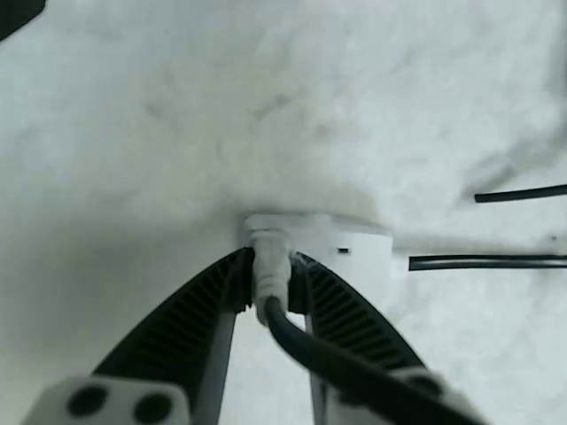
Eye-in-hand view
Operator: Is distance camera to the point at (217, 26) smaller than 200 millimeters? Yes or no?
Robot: yes
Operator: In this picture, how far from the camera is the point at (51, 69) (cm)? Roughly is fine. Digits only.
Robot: 13
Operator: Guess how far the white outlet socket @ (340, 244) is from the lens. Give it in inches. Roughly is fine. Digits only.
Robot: 5
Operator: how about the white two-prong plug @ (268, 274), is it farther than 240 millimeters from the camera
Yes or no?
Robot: no
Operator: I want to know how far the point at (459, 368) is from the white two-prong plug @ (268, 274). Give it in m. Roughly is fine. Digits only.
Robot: 0.08
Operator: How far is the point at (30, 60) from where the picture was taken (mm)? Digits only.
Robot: 129
